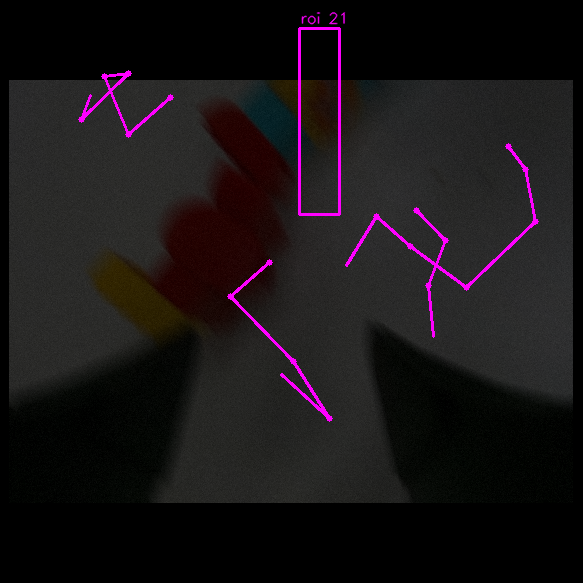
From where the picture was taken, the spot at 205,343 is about 0.25 m away.
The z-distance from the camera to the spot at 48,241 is 0.30 m.
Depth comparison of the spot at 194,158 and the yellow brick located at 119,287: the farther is the spot at 194,158.
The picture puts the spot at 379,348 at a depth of 0.13 m.
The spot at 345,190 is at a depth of 0.22 m.
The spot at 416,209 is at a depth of 0.21 m.
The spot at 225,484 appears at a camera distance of 0.25 m.
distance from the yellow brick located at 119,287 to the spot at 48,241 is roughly 0.16 m
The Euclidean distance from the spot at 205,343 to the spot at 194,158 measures 0.14 m.
